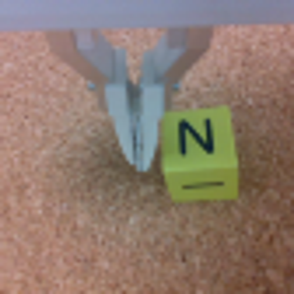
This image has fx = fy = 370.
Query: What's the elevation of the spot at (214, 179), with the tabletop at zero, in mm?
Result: 22
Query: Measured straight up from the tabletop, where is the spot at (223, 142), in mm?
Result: 34
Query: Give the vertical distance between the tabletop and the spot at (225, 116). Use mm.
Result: 34
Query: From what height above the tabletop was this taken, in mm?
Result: 184
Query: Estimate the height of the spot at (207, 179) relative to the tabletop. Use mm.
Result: 23
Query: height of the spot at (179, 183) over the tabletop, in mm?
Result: 22
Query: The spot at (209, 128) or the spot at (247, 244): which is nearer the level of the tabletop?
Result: spot at (247, 244)
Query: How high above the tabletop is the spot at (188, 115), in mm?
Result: 34
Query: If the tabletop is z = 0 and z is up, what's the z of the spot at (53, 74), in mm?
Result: 0
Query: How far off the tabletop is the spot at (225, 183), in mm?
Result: 18
